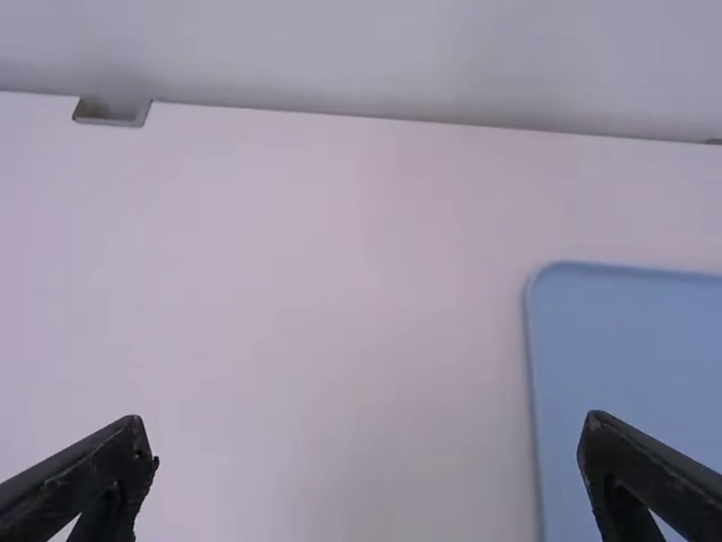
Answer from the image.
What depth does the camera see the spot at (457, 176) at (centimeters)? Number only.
38.1
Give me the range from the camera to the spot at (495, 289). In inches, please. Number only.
13.3
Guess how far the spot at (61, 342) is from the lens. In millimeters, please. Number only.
306
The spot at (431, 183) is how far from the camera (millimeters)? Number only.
376
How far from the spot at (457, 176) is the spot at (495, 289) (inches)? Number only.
4.2
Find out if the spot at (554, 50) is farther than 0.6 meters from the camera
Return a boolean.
false
